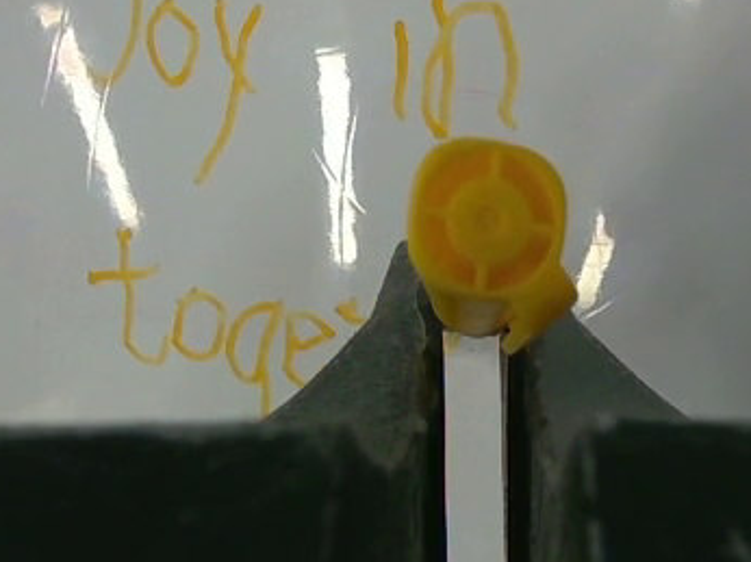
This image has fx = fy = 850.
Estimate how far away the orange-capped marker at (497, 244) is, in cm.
7.3
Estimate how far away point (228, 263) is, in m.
0.24
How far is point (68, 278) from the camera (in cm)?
26.3
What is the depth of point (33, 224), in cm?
26.2
